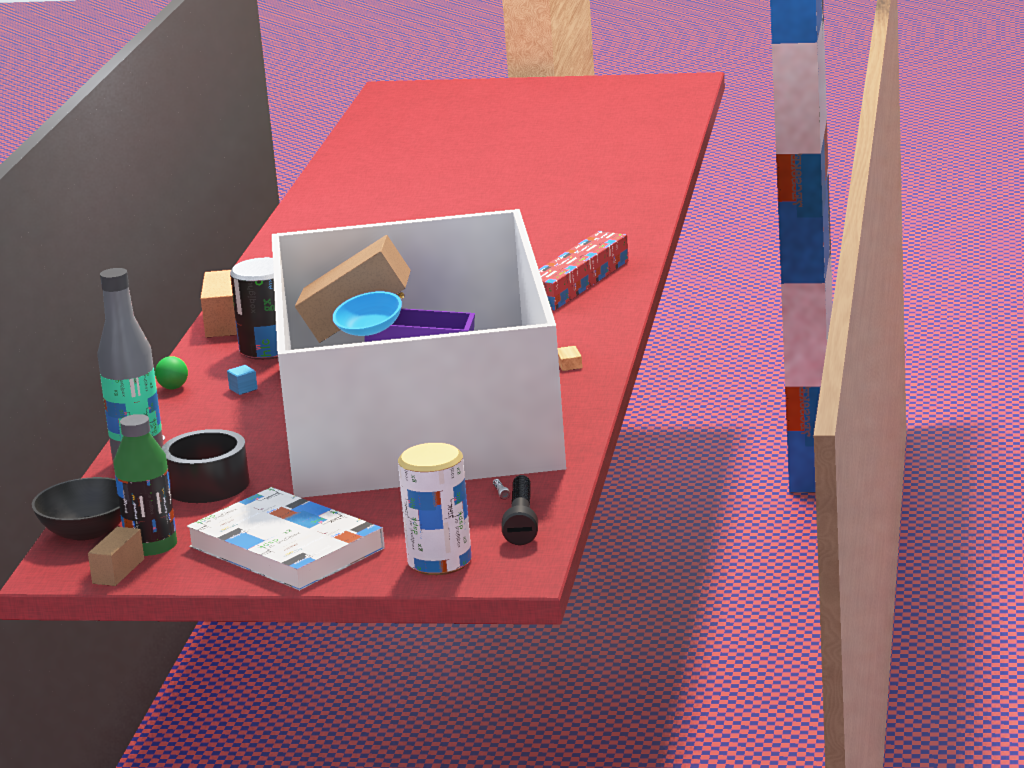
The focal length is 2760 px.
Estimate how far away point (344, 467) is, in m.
3.006
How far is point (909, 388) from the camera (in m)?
4.798
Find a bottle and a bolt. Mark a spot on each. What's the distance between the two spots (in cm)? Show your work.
Bottle: pixel (144, 486), depth ≈ 287.6 cm
Bolt: pixel (520, 514), depth ≈ 284.7 cm
Difference across the image ≈ 39.3 cm
Depth difference = 287.6 − 284.7 = 2.9 cm
Straight-line distance = √(difference across the image² + depth difference²) = √(39.3² + 2.9²) = 39.4 cm
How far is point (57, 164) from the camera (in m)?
3.556
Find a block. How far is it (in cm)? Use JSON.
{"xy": [242, 379], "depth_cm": 329.9}
